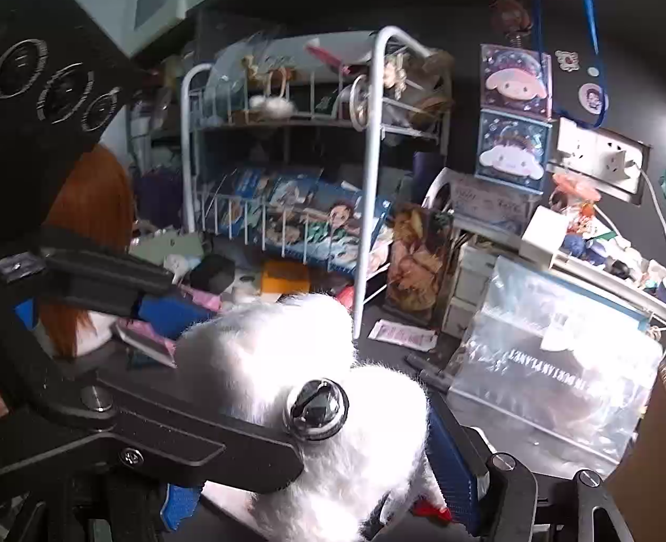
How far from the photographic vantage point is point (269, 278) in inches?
18.45

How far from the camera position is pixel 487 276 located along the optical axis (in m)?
0.361

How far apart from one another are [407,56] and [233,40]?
38.5 cm

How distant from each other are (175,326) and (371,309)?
37.3 centimetres

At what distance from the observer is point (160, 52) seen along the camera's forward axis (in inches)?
23.82

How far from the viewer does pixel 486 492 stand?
59 millimetres

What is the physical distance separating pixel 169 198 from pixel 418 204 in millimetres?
467

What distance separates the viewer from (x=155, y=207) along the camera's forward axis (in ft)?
1.947

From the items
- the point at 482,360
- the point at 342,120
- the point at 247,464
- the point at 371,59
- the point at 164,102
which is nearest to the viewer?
the point at 247,464

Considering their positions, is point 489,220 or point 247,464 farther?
point 489,220

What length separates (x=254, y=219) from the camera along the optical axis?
1.554 ft

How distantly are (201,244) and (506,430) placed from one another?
0.538 meters

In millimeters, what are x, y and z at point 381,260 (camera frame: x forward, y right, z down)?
(424, 64, -15)

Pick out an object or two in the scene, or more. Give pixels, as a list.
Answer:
- white plush (314, 404)

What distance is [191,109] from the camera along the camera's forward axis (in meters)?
0.470

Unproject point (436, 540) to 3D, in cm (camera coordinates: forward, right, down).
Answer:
(17.0, 8.1, 19.4)

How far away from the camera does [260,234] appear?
1.513 feet

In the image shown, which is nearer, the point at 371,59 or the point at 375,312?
the point at 371,59
